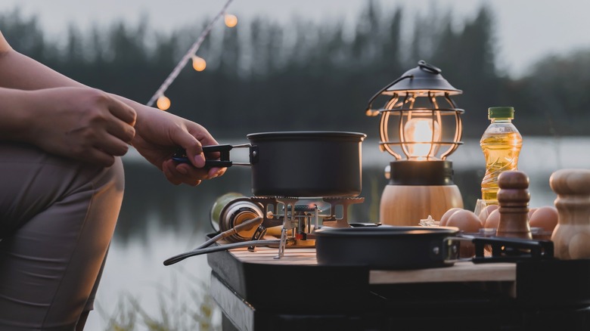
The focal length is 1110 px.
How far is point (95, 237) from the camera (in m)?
1.311
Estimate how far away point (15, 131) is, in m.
1.267
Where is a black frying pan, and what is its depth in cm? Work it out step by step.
Location: (415, 248)
Endpoints: (315, 245), (551, 248)
Size in pixels = √((551 - 315)² + (248 - 245)²) = 236 px
True size ≈ 27.7 cm
Distance from the camera = focal length × true size / size in pixels = 1110 × 27.7 / 236 = 130.3 cm
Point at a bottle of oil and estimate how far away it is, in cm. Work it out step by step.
Location: (499, 150)
Endpoints: (490, 204), (506, 106)
Size in pixels = √((506 - 490)² + (204 - 106)²) = 99 px
True size ≈ 16.0 cm
Distance from the camera = focal length × true size / size in pixels = 1110 × 16.0 / 99 = 179.4 cm
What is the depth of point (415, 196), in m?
1.801
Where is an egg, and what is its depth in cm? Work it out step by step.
Location: (464, 221)
Endpoints: (448, 218), (481, 225)
Size in pixels = √((481 - 448)² + (225 - 218)²) = 34 px
True size ≈ 4.6 cm
Distance from the camera = focal length × true size / size in pixels = 1110 × 4.6 / 34 = 150.2 cm
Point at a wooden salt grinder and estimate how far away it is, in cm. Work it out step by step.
Location: (513, 205)
Endpoints: (512, 171), (514, 237)
Size in pixels = √((514 - 512)² + (237 - 171)²) = 66 px
True size ≈ 8.7 cm
Distance from the camera = focal length × true size / size in pixels = 1110 × 8.7 / 66 = 146.3 cm
